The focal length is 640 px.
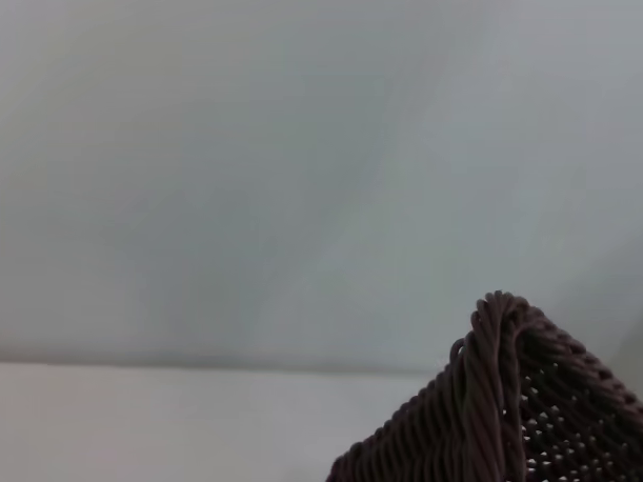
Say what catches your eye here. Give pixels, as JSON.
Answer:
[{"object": "black basket", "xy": [506, 408]}]

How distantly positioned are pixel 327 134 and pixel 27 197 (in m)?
0.18

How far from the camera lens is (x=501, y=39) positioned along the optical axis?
1.476ft

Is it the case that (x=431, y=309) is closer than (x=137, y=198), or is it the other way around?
(x=137, y=198)

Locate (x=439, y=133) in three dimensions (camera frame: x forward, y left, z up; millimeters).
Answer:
(476, -87, 80)

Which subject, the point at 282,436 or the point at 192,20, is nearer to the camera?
the point at 192,20

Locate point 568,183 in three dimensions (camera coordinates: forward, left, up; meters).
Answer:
(0.596, -0.226, 0.053)

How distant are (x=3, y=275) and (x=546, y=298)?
0.56 meters

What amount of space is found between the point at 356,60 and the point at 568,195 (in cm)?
30.7

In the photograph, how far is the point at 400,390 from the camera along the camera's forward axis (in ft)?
2.29

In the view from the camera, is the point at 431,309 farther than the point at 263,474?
Yes

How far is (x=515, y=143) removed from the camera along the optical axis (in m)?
0.53

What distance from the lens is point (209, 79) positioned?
354mm

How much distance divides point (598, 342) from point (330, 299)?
0.48 m

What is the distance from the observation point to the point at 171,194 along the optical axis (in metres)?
0.39

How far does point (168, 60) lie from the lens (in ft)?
1.10

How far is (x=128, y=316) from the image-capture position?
0.44 metres

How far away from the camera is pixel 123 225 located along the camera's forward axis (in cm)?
38.5
